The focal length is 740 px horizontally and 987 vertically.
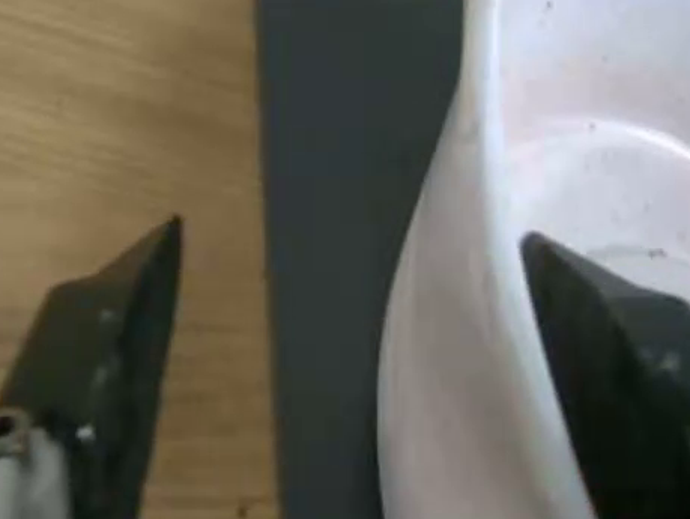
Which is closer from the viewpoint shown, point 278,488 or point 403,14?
point 278,488

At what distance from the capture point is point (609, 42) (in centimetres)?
20.9

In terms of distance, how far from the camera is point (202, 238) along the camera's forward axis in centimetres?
18.7

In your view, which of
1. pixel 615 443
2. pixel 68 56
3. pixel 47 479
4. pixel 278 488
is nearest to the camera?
pixel 47 479

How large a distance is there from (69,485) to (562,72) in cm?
16.6

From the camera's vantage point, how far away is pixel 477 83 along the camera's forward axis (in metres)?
0.104

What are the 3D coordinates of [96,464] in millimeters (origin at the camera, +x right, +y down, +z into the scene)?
(-30, 18, 84)

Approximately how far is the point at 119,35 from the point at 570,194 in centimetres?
13.2

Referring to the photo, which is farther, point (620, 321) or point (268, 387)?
point (268, 387)

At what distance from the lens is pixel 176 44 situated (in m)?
0.208

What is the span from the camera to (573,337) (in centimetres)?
11.3

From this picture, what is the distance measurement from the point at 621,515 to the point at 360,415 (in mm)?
87

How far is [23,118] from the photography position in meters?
0.181

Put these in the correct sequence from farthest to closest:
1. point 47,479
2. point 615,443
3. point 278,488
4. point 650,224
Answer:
point 650,224
point 278,488
point 615,443
point 47,479

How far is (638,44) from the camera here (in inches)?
8.35

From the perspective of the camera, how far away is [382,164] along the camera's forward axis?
0.706ft

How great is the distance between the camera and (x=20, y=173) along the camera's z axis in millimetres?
174

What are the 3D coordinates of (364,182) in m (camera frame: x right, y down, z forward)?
(0.005, -0.016, 0.210)

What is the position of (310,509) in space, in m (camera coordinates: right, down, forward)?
(-0.008, 0.043, 0.168)

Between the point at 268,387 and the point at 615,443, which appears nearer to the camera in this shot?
the point at 615,443

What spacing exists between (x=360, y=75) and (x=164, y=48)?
59 mm

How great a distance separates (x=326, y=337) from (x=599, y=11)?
9.8 cm

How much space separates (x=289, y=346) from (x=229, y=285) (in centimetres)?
2.0
